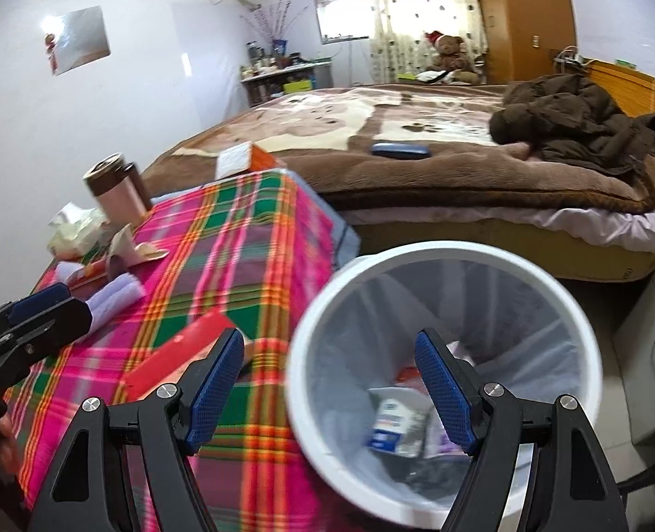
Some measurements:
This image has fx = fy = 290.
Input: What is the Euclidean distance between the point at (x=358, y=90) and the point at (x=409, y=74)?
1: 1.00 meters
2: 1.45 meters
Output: 1
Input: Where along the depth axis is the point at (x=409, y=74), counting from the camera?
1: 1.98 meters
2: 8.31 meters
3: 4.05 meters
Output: 1
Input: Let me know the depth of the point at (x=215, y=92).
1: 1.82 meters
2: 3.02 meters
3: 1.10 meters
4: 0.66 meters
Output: 1
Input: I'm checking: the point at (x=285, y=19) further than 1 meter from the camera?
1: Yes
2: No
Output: 1
